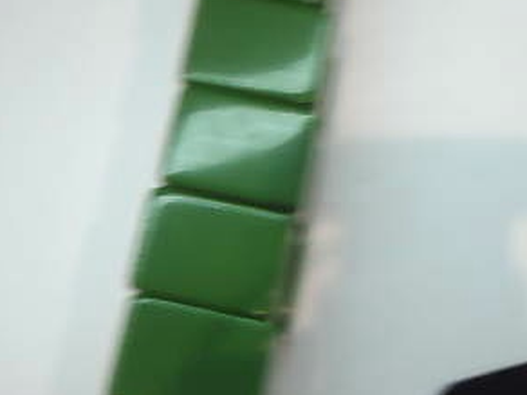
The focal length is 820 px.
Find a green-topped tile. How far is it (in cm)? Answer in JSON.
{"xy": [192, 363], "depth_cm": 23.2}
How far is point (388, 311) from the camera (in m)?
0.281
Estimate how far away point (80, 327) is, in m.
0.280
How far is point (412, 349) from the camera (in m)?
0.278
